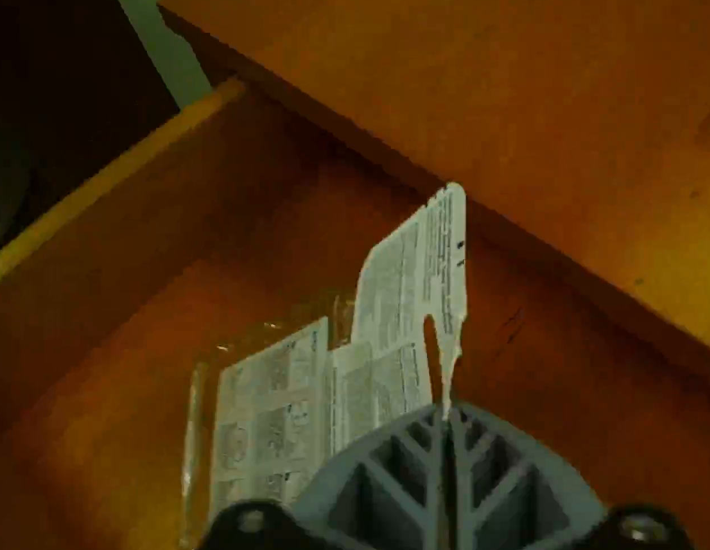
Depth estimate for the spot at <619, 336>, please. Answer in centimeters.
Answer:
I'd say 24.6 cm.
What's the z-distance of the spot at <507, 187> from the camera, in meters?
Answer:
The depth is 0.180 m.
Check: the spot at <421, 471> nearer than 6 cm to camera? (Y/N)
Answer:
N
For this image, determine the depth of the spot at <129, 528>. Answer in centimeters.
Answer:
Roughly 25.0 cm from the viewpoint.
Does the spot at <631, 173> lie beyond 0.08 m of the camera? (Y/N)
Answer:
Y
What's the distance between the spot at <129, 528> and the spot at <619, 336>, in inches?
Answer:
9.6 in
